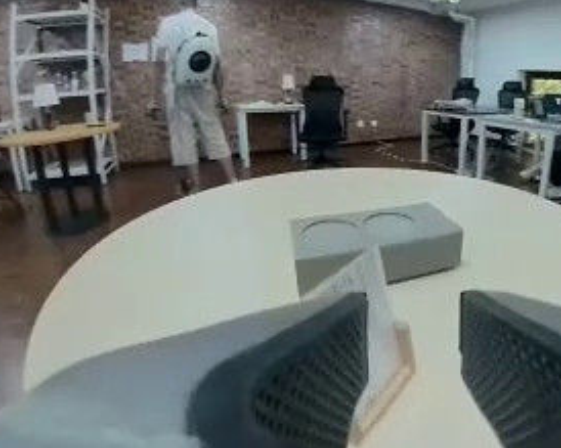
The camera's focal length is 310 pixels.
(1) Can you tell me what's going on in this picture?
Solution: A gripper reaches over a round pale table holding a grey block with two circular recesses and a small tilted object, while a person with a white backpack stands near a brick wall in the background.
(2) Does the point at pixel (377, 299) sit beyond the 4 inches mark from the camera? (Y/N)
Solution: Y.
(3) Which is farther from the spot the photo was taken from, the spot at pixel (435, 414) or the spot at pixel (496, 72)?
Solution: The spot at pixel (496, 72).
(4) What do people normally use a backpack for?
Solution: Carrying belongings
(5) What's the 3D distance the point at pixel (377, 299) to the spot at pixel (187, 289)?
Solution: Roughly 12.3 inches.
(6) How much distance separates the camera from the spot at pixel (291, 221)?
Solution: Roughly 18.7 inches.
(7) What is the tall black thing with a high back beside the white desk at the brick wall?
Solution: It is an office chair.
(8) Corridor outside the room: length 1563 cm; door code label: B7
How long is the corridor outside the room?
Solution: The corridor is 1563 cm long.
